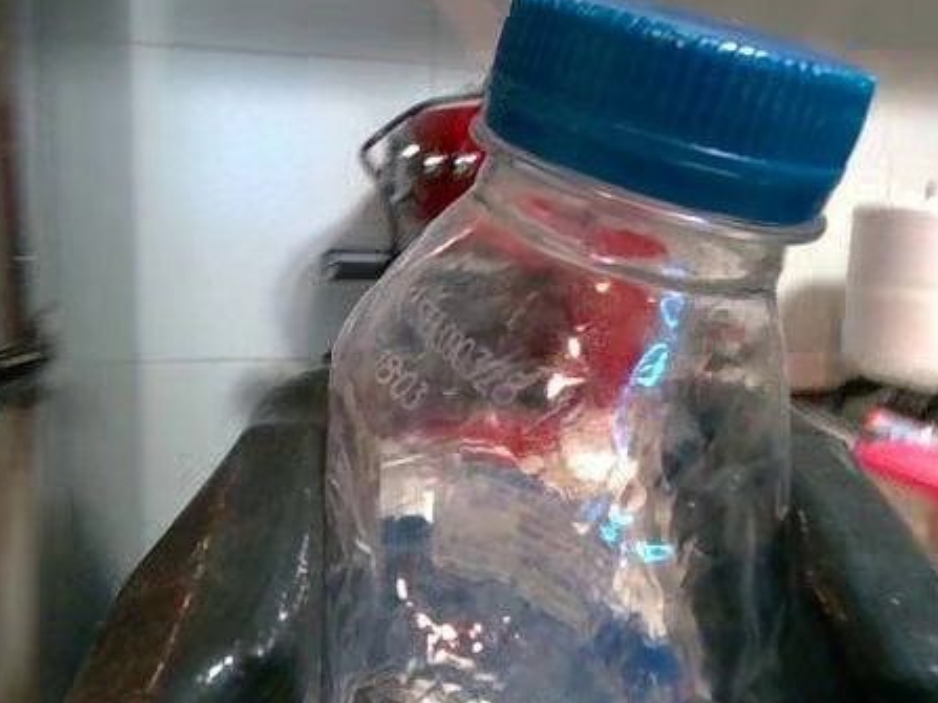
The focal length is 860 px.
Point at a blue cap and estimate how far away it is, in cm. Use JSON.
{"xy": [672, 95], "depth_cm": 6.1}
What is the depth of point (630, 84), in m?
0.062
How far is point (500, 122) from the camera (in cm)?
7.1
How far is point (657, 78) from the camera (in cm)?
6.1
